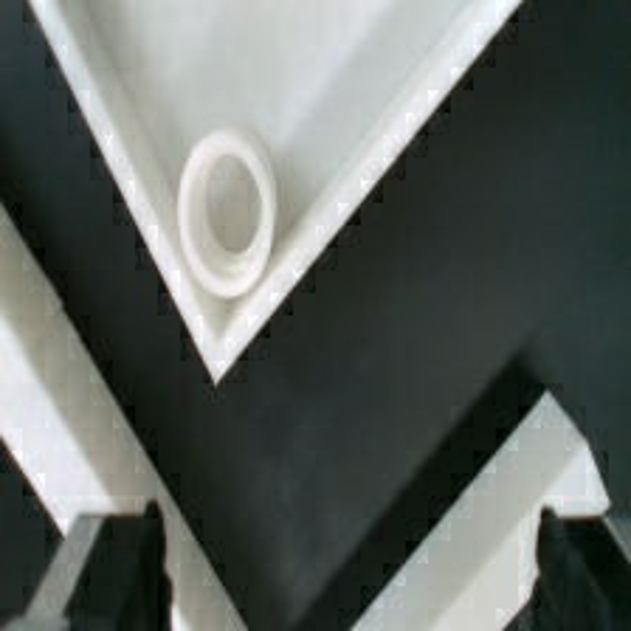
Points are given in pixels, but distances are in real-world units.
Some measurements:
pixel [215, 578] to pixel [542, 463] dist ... 149 millimetres
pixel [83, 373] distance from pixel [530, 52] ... 196 millimetres
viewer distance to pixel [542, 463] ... 189 millimetres
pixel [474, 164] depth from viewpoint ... 186 millimetres
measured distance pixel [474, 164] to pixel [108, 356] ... 162 millimetres
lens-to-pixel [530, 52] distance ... 179 millimetres
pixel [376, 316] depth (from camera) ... 195 millimetres
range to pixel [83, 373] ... 183 millimetres
